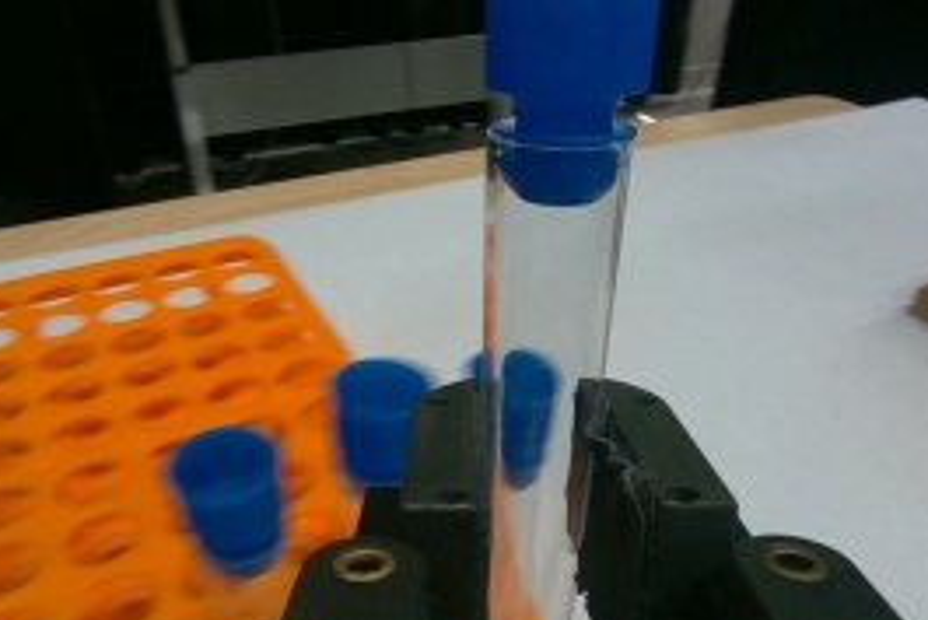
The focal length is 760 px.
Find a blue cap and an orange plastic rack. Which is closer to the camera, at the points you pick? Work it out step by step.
Blue cap: pixel (222, 471), depth ≈ 10.8 cm
Orange plastic rack: pixel (103, 359), depth ≈ 24.6 cm
Compare the depths: 10.8 < 24.6
Closer: blue cap
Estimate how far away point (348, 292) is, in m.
0.377
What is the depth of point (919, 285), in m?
0.395
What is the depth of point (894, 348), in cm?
34.8
